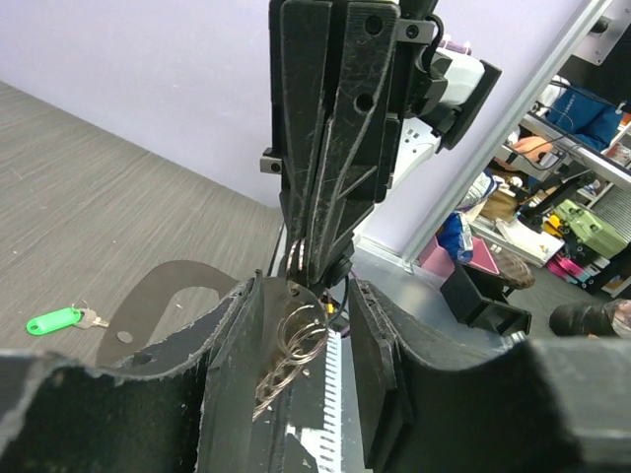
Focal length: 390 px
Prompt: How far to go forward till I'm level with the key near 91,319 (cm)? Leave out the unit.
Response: 12.1

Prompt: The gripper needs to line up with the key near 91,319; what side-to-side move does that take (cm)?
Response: left: 24.3

